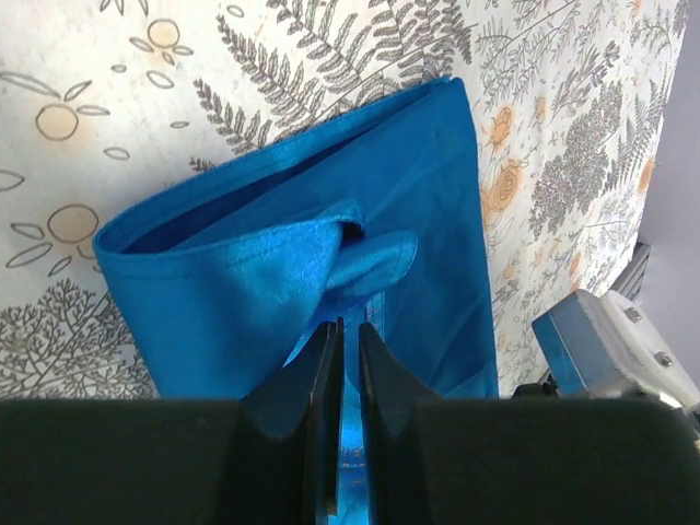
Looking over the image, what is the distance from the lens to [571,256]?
40.6cm

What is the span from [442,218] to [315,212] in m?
0.086

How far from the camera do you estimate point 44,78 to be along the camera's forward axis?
103 millimetres

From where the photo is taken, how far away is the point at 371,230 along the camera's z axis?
17.5 cm

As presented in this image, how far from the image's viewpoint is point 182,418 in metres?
0.034

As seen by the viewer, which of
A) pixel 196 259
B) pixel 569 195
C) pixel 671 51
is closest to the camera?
pixel 196 259

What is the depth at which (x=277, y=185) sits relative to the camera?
0.494 feet

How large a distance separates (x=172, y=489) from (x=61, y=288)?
0.106m

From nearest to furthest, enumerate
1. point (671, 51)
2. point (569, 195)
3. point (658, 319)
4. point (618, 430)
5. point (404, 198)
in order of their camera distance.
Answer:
point (618, 430), point (404, 198), point (569, 195), point (671, 51), point (658, 319)

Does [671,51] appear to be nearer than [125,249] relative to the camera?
No

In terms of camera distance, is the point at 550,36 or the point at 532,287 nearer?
the point at 550,36

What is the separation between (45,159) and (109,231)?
0.021 meters

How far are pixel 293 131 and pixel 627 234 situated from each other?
1.638 feet

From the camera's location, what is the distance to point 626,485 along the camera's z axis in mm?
30

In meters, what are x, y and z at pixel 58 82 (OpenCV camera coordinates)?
(-0.065, -0.040, 0.105)

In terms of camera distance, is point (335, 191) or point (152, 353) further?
point (335, 191)

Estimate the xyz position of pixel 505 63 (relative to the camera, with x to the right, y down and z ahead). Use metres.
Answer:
(0.078, -0.100, 0.235)

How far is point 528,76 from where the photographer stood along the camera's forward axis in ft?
0.838

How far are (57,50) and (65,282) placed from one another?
0.054 metres

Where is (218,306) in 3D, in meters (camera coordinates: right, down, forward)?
(-0.031, 0.011, 0.112)

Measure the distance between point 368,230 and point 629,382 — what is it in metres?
0.098

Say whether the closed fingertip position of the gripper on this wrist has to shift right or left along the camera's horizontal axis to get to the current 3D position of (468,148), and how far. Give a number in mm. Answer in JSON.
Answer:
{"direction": "right", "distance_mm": 56}

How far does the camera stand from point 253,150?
146 millimetres

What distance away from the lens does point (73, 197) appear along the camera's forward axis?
4.49 inches

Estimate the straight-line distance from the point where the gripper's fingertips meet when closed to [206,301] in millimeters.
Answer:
52

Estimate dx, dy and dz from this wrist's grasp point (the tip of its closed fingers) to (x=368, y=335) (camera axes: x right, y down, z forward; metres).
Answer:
(0.006, -0.001, -0.022)

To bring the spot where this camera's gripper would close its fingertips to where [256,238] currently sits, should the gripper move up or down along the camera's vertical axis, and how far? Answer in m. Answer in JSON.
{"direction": "up", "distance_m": 0.026}
